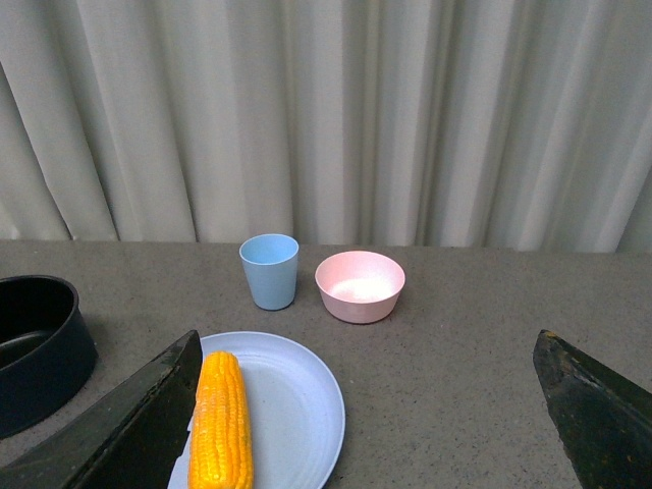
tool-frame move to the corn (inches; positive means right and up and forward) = [-3.7, -8.9, 4.9]
